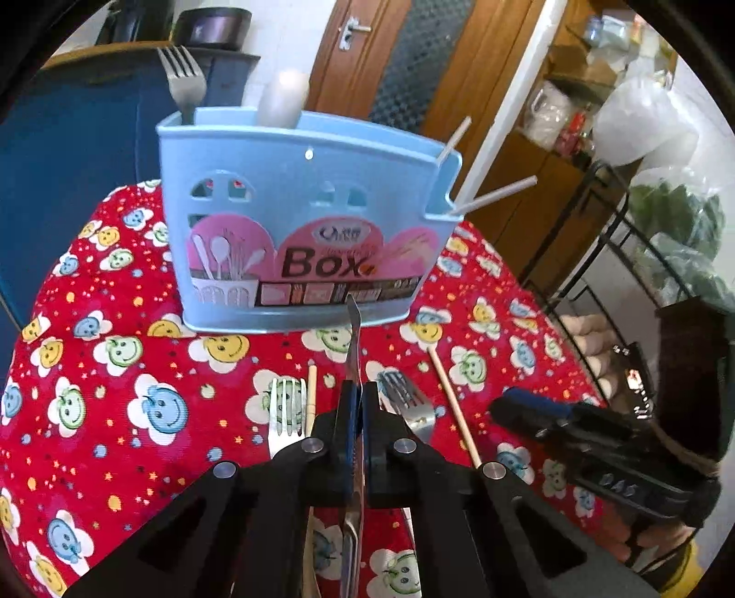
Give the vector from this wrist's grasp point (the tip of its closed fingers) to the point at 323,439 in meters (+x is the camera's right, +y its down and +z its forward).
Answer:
(-0.012, 0.004, -0.047)

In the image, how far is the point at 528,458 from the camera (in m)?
0.171

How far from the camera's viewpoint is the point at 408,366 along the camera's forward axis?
0.203 metres

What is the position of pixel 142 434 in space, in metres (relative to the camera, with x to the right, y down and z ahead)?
(-0.122, 0.066, 0.112)

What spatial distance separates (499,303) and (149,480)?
0.368 meters

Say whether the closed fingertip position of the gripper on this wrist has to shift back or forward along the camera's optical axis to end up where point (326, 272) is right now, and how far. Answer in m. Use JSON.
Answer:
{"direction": "forward", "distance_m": 0.042}

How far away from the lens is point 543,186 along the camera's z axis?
778mm

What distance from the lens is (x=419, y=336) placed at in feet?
0.714

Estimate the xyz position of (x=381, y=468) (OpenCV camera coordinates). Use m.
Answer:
(0.006, 0.044, 0.074)

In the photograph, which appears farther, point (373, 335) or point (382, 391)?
point (373, 335)

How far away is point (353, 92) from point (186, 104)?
121.1 cm

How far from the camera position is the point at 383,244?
168 mm

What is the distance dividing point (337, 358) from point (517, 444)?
15.4cm

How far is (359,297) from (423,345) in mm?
62

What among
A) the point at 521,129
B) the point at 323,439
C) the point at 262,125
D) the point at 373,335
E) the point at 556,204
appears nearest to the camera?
the point at 323,439

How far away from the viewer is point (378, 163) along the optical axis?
4.91 inches

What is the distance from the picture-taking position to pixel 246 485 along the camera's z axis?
64 millimetres

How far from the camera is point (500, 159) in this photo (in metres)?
1.033

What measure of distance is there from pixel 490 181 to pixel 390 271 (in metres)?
1.224

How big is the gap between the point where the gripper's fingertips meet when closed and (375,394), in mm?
22

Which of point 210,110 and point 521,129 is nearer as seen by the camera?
point 210,110

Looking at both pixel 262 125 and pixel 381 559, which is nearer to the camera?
pixel 381 559

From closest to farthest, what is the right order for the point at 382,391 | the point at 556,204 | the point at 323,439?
the point at 323,439 → the point at 382,391 → the point at 556,204

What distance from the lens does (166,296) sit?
19.0 cm

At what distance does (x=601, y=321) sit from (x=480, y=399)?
475 mm

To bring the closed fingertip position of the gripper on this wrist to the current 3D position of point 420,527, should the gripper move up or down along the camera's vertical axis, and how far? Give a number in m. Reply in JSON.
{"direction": "down", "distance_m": 0.017}

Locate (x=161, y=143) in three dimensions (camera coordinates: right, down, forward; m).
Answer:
(-0.091, -0.078, 0.087)
